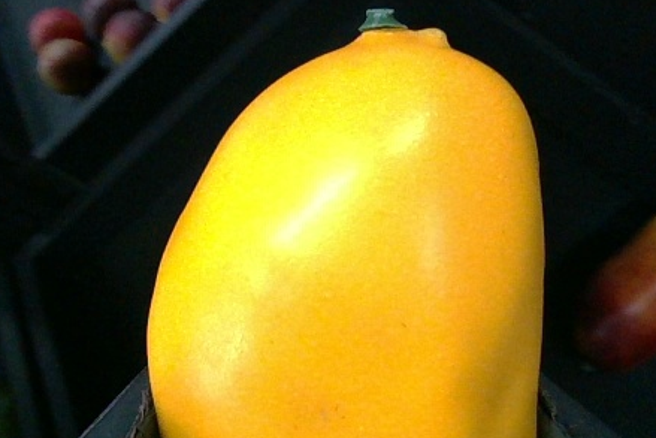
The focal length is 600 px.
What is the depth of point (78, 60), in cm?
82.0
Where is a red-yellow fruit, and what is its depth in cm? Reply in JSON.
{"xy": [650, 287], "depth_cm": 40.0}
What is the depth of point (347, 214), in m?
0.07
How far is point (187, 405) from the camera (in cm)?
7.7
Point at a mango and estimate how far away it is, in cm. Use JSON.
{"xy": [353, 292], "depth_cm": 7.1}
